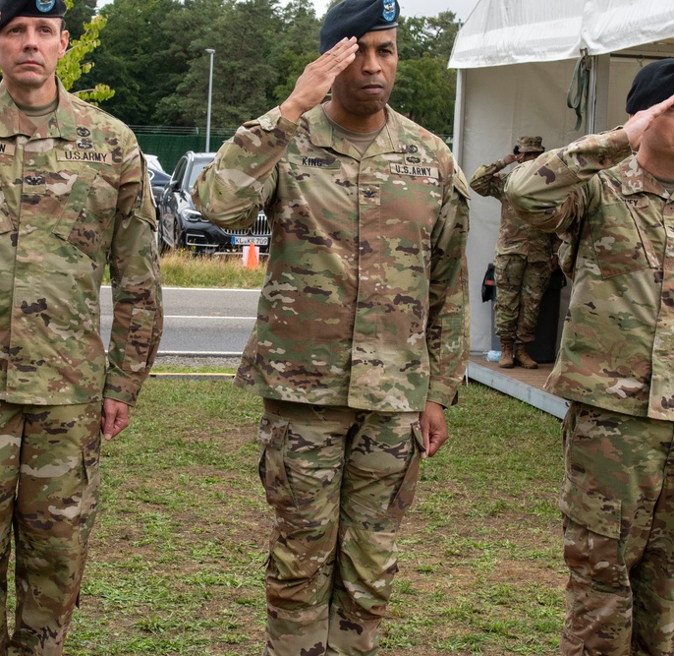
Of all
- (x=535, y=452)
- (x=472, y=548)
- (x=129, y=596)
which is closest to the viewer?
(x=129, y=596)

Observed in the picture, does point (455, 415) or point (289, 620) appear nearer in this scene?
point (289, 620)

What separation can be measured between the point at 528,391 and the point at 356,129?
21.4 ft

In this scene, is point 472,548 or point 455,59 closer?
point 472,548

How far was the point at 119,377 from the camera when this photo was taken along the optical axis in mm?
3688

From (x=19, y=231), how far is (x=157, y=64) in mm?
72911

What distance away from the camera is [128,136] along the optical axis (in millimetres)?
3712

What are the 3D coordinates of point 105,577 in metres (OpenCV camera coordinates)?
(-1.02, 1.10, 5.46)

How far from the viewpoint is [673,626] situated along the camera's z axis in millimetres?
3827

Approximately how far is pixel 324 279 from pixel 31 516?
108 centimetres

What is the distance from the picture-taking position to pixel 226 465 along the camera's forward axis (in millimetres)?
7716

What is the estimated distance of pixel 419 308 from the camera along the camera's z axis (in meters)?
3.77

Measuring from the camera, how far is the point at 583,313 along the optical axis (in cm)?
387

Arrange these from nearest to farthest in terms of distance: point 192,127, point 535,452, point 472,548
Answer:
point 472,548 → point 535,452 → point 192,127

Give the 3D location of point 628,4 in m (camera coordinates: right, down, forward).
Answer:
(1.75, -1.94, 7.62)

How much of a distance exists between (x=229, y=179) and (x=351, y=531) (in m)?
1.09

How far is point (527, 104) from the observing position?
11.0 metres

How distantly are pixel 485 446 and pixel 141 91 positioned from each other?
6751 cm

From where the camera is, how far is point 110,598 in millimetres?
5192

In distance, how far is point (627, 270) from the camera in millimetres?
3817

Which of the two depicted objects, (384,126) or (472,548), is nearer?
(384,126)

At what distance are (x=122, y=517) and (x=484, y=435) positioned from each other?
329 centimetres

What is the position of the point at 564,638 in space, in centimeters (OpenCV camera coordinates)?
(71, 97, 389)
